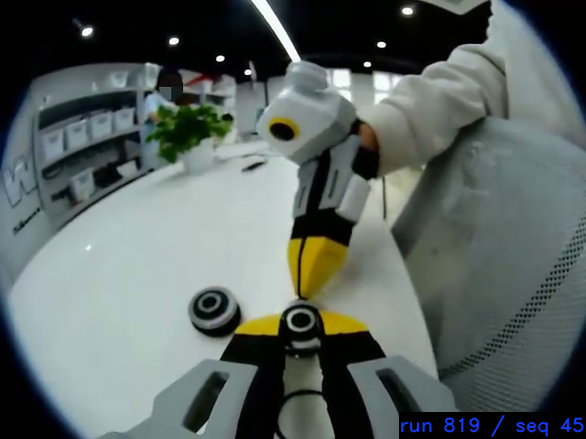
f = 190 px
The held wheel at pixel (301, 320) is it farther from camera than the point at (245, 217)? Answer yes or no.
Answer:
No.
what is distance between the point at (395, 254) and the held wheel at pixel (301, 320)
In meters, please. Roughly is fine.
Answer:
About 0.14 meters.
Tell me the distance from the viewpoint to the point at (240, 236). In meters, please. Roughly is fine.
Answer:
About 0.25 meters.
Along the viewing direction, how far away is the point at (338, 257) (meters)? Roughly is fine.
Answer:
About 0.14 meters.
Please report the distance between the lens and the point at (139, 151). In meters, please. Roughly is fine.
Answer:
About 1.96 meters.
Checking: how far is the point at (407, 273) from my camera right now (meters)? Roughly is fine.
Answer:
About 0.17 meters.
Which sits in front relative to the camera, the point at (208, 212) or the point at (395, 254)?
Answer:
The point at (395, 254).
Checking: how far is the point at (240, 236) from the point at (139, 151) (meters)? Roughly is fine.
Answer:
About 2.98 meters.
